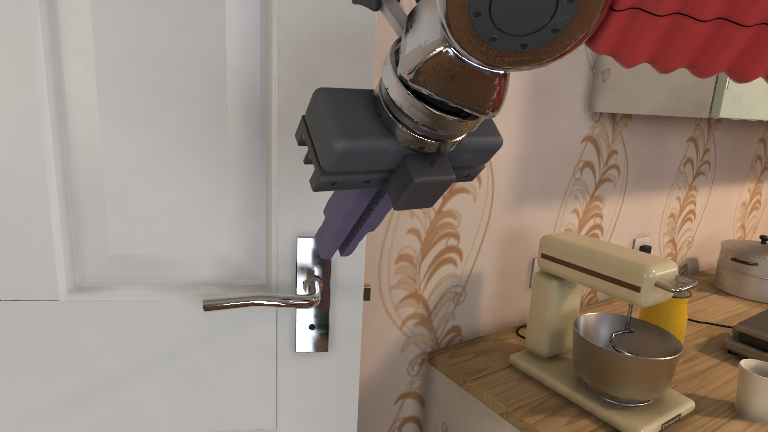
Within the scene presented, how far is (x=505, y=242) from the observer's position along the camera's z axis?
47.74 inches

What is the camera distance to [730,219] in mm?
1907

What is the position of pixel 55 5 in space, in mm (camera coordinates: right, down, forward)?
(-333, -214, 501)

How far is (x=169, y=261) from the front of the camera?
572 mm

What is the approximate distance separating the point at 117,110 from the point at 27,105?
8.5cm

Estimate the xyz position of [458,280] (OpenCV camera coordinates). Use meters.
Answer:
(0.174, 0.150, 1.151)

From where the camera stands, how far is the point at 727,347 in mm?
1205

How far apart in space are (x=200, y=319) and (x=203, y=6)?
350 mm

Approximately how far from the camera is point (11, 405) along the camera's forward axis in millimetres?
579

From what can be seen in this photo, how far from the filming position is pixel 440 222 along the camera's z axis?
108.0cm

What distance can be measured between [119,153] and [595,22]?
19.56 inches

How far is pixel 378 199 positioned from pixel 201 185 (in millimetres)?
270

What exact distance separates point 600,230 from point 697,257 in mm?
667

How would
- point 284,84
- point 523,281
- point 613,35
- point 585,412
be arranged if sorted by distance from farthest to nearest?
point 523,281 > point 585,412 > point 284,84 > point 613,35

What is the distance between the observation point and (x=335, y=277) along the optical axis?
60.0 cm

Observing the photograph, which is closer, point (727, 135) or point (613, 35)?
point (613, 35)

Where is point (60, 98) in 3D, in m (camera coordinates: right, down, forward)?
(-0.341, -0.124, 0.521)

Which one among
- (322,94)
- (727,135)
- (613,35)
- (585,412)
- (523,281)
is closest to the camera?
(613,35)

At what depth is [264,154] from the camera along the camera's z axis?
0.565 m

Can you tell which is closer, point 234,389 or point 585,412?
point 234,389

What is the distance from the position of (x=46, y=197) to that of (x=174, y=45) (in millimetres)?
215

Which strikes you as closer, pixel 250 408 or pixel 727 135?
pixel 250 408

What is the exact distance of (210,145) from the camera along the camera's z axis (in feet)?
1.793
